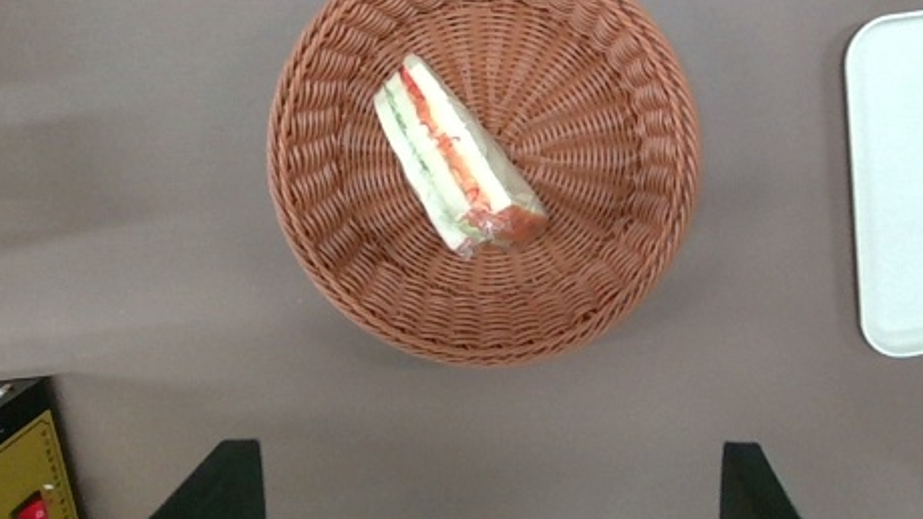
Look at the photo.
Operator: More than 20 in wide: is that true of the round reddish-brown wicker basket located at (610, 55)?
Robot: No
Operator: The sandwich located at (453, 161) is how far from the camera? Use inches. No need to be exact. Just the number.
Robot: 19
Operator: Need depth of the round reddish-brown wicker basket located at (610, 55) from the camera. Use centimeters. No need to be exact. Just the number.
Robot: 55
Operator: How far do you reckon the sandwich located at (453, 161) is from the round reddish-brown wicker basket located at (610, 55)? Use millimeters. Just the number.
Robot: 146
